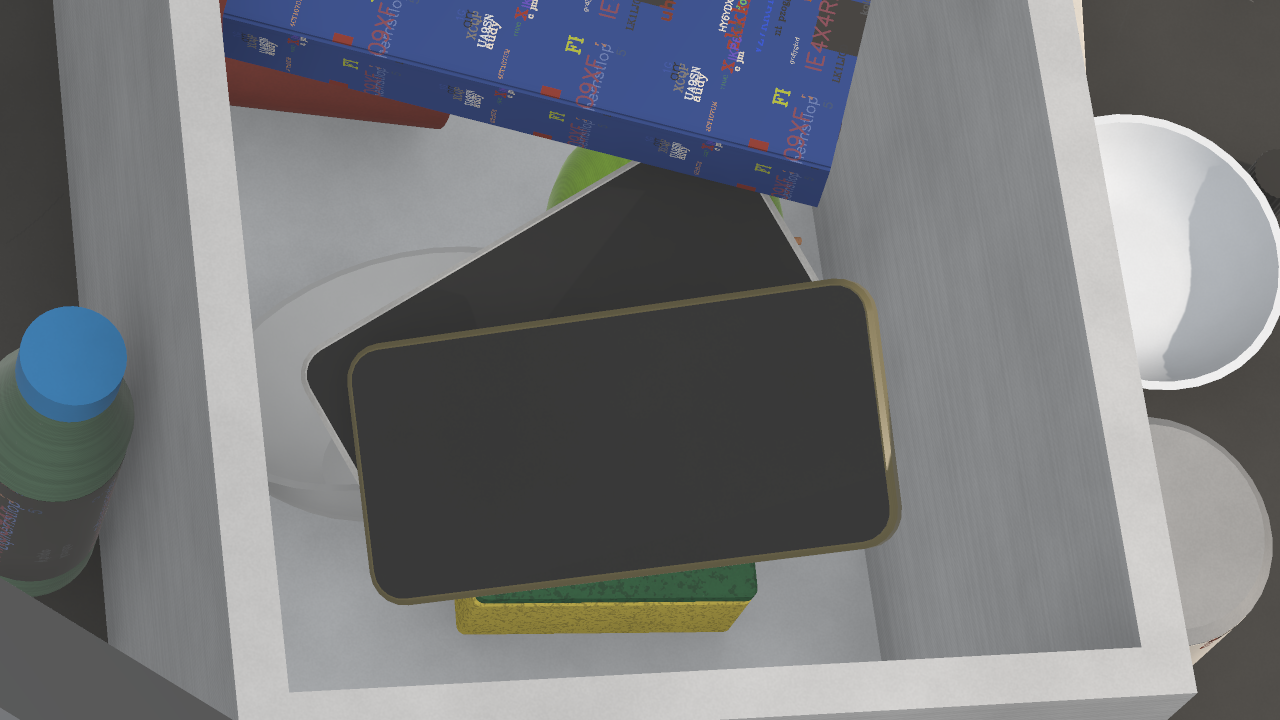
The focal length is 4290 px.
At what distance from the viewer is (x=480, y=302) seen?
125.1 centimetres

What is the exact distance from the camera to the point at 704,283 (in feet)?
4.091

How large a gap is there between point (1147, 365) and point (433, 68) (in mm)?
323

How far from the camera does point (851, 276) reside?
139.3 cm

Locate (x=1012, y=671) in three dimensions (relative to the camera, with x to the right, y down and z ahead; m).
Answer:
(0.099, 0.083, 1.145)

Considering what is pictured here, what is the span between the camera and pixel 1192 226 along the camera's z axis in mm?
1460

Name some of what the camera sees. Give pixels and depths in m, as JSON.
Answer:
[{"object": "bottle", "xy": [60, 445], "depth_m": 1.219}]

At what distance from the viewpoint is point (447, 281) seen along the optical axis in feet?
4.109

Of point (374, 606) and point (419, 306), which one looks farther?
point (374, 606)

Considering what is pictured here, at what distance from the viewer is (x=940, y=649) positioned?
51.92 inches

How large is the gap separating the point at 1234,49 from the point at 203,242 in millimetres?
489

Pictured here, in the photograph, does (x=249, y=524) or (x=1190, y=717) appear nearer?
(x=249, y=524)

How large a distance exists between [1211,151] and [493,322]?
1.035 feet

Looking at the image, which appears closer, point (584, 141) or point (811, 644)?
point (584, 141)

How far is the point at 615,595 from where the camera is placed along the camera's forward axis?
132.3 centimetres

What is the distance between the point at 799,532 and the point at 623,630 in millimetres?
162

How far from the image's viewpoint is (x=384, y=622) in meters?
1.342

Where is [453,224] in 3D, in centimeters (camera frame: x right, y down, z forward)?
(-6.1, -4.4, 139.9)
